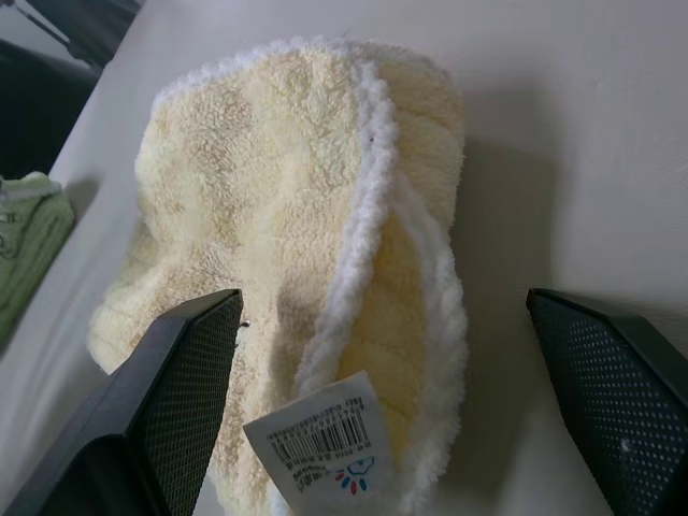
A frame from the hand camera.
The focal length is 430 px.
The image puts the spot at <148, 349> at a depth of 7 centimetres.
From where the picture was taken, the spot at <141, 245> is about 17 centimetres away.
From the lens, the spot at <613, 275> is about 9 centimetres away.
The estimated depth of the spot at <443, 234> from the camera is 9 centimetres.
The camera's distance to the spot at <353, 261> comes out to 9 centimetres.
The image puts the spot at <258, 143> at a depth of 12 centimetres.
